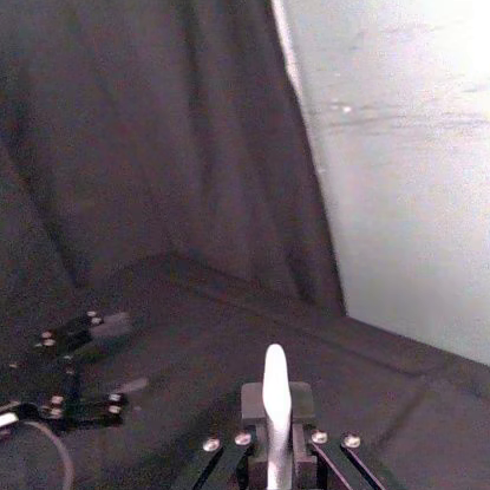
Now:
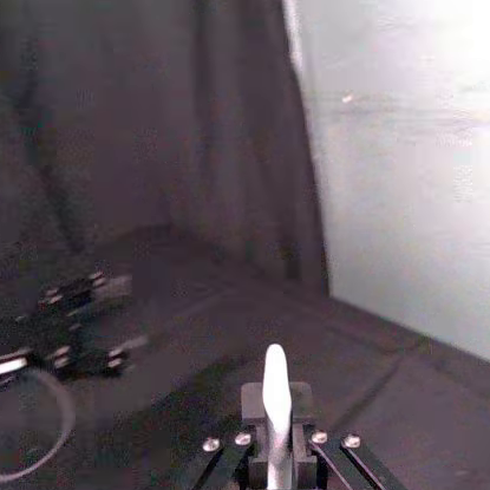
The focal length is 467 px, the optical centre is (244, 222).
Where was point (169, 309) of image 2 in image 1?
[175, 342]
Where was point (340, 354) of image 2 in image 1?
[359, 382]
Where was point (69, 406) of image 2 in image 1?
[68, 459]
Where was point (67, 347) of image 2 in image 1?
[63, 395]
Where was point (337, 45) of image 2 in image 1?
[331, 56]
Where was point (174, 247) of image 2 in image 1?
[178, 275]
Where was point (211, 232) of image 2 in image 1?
[217, 256]
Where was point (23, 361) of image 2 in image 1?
[14, 415]
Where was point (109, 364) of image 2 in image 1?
[109, 409]
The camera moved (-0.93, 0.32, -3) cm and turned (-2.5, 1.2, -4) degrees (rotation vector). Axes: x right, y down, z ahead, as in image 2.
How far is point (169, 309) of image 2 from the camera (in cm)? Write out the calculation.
Same point in image 1: (175, 342)
Lens distortion: small
Corrected for the turn = (175, 342) rotated by (2.5, -1.2, 4) degrees = (158, 316)
Disparity in x = 158 - 169 = -11 px
Pixels from centre = 158 - 244 = -86 px
Depth = (focal length * move right - pixels from centre * move ahead) / disparity = (467 * (-0.93) - (-86) * (-3)) / (-11) = (-434.31 - 258) / (-11) = -692.31 / (-11) = 62.9 cm
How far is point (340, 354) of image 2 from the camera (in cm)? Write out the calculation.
Same point in image 1: (359, 382)
Lens distortion: small
Corrected for the turn = (359, 382) rotated by (2.5, -1.2, 4) degrees = (337, 366)
Disparity in y = 366 - 354 = 12 px
Pixels from centre = 366 - 222 = 144 px
Depth = (focal length * move down - pixels from centre * move ahead) / disparity = (467 * 0.32 - 144 * (-3)) / 12 = (149.44 - (-432)) / 12 = 581.44 / 12 = 48.5 cm
